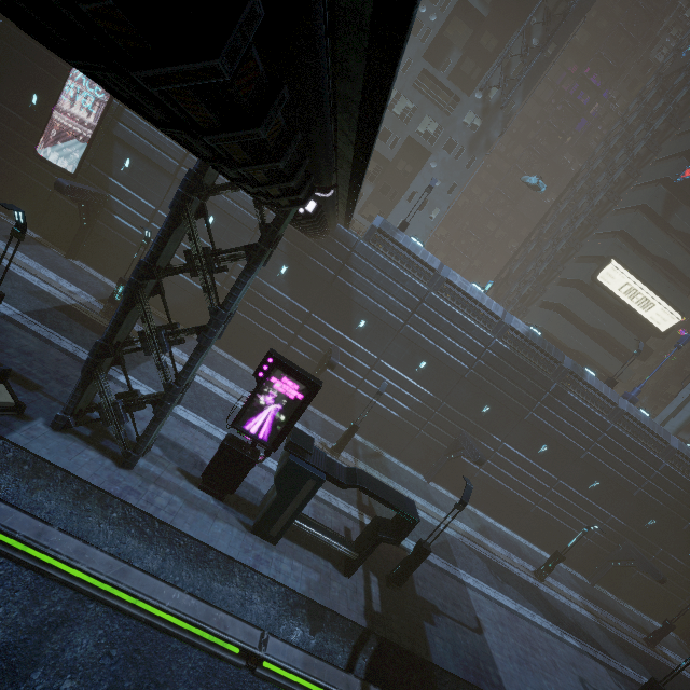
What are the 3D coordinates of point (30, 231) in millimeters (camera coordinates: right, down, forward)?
(-20695, -7490, 22719)

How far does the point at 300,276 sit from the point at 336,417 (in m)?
10.9

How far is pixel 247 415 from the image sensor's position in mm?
12656

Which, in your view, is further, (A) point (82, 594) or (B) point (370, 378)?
(B) point (370, 378)

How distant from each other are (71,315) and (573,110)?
72790 millimetres

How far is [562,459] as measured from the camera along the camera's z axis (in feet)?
90.8

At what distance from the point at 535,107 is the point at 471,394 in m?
56.4

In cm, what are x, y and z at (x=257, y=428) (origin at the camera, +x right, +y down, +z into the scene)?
(-326, 310, 1278)

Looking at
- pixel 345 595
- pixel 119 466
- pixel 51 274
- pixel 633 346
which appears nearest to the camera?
pixel 119 466

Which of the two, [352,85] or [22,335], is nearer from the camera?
[352,85]

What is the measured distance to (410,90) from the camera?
33.6 meters

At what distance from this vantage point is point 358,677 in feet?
36.3

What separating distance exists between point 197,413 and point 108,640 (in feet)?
30.6

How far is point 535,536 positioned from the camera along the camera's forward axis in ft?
96.4

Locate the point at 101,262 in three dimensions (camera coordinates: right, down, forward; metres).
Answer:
(-16.54, -5.61, 23.47)

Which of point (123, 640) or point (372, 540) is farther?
point (372, 540)

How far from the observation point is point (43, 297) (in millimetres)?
17500

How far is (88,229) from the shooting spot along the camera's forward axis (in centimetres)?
2248

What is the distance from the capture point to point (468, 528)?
80.2ft

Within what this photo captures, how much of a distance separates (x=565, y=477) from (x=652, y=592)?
15391 millimetres

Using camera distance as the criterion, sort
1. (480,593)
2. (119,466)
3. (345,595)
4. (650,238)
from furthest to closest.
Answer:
(650,238) > (480,593) > (345,595) > (119,466)

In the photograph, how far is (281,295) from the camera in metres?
24.0

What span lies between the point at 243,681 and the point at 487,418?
22.3 m
